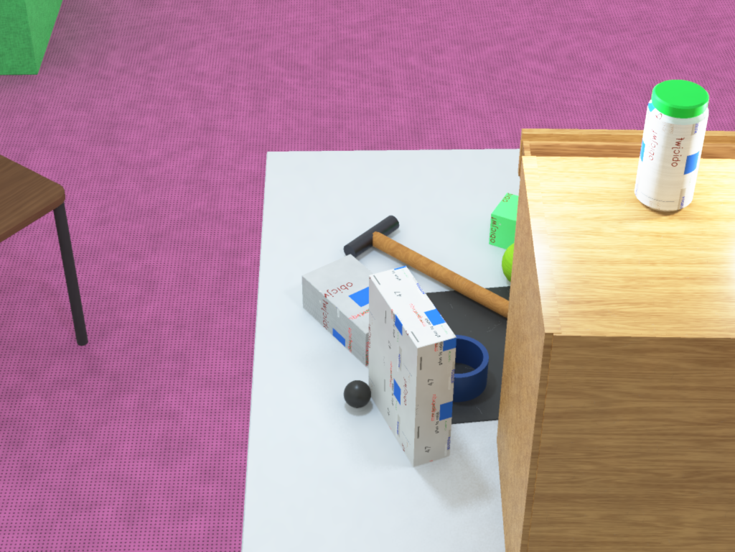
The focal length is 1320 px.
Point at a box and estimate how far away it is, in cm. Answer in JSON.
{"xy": [410, 365], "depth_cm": 171.6}
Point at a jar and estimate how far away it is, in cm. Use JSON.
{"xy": [672, 145], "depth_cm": 141.1}
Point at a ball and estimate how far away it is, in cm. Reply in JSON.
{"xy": [357, 394], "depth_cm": 187.6}
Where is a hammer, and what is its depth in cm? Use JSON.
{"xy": [423, 264], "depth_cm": 212.2}
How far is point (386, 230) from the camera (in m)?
2.20
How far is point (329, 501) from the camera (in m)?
1.76
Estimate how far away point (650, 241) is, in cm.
142.9
